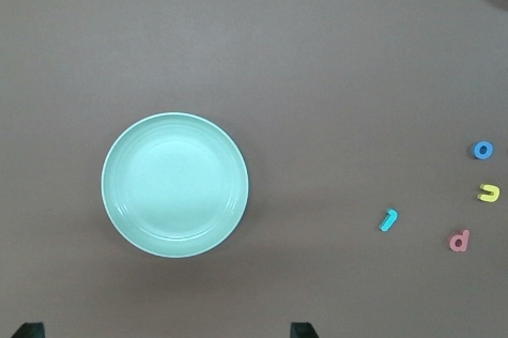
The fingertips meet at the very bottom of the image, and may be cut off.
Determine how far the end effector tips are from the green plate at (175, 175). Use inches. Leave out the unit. 16
